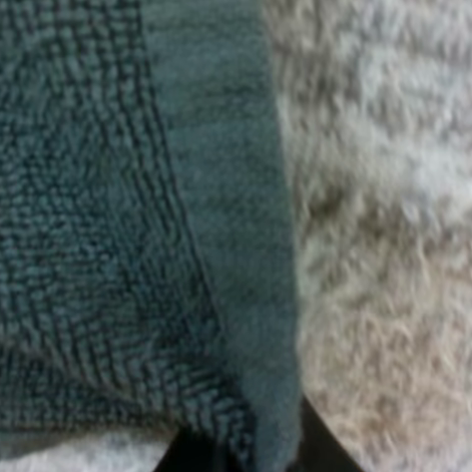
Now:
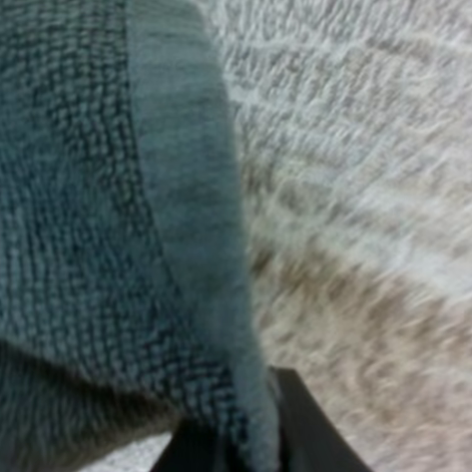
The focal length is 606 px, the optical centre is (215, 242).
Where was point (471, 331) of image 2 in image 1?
out of view
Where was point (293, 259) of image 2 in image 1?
[377, 202]
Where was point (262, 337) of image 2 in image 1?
[326, 303]
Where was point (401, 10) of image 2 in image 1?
out of view
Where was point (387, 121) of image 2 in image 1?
out of view
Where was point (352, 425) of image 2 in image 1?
[438, 407]
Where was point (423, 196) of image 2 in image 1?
out of view
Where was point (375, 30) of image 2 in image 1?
out of view
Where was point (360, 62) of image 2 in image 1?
out of view
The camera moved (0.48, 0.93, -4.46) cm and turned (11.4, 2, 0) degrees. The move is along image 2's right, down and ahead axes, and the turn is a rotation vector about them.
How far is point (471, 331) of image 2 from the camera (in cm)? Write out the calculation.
Match in image 1: out of view, so can't triangulate
Depth by eye ≈ 15.5 cm
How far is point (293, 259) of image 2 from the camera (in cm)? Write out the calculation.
Match in image 1: (377, 202)
Lens distortion: small
Corrected for the turn = (377, 202) rotated by (-11.4, -2, 0) degrees = (355, 323)
Shift in y = 323 - 259 = 64 px
Pixels from centre = 323 - 242 = 81 px
Depth = (focal length × move down - pixels from centre × move ahead) / shift = (606 × 0.93 - 81 × (-4.46)) / 64 = (563.58 - (-361.26)) / 64 = 924.84 / 64 = 14.5 cm
